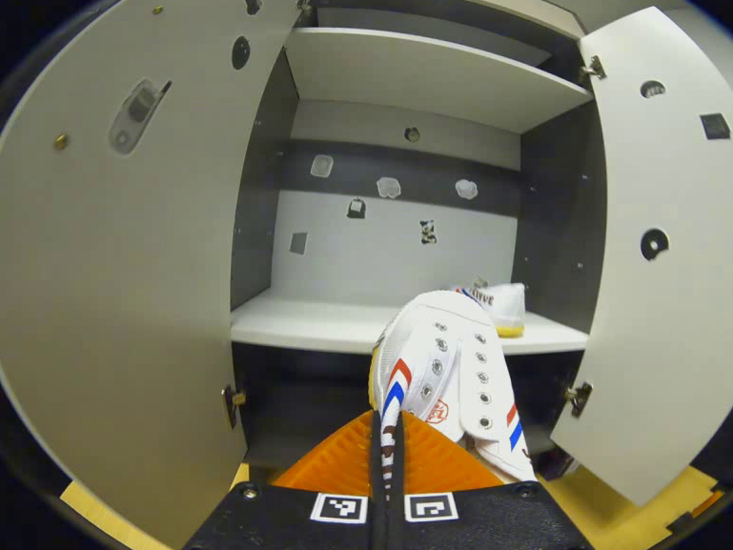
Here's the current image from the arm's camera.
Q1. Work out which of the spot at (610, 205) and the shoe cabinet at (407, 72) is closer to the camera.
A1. The spot at (610, 205).

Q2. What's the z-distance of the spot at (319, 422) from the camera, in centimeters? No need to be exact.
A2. Roughly 40 cm.

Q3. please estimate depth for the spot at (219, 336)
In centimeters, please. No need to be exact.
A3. Roughly 27 cm.

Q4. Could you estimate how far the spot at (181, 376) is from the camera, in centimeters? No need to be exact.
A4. Roughly 19 cm.

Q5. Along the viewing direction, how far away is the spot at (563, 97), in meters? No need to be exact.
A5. Roughly 0.35 m.

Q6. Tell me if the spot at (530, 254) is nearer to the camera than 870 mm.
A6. Yes.

